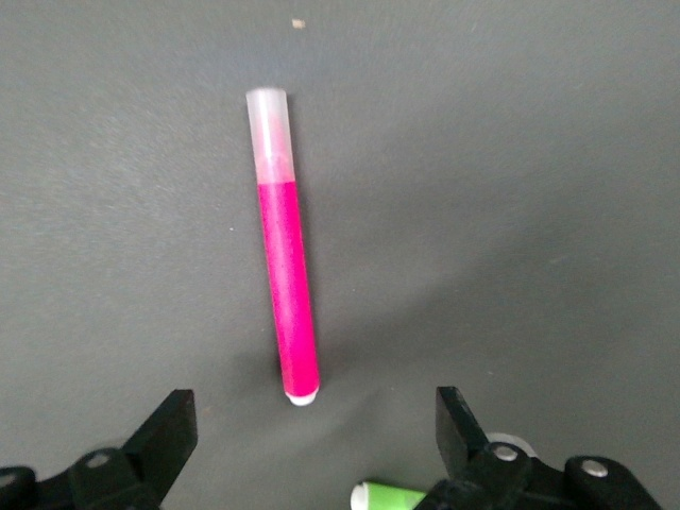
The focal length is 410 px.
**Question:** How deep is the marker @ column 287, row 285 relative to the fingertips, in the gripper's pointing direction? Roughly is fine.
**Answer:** 0.01 metres

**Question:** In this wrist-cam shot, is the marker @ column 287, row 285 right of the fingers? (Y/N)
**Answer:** N

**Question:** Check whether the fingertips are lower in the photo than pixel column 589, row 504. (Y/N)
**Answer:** N

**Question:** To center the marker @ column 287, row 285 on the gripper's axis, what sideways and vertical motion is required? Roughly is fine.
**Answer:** left 0.01 metres, up 0.05 metres

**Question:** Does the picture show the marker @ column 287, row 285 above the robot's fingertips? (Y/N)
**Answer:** Y

